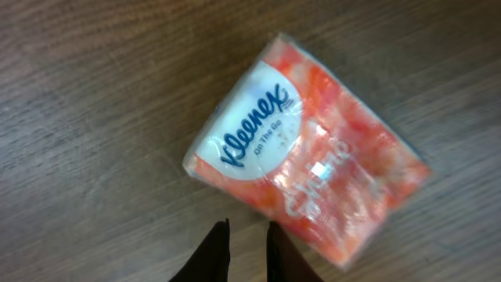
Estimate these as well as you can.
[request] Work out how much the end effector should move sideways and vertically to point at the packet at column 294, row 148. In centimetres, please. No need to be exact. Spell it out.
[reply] Two centimetres right; three centimetres up
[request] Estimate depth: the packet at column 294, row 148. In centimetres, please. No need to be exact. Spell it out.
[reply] Eight centimetres
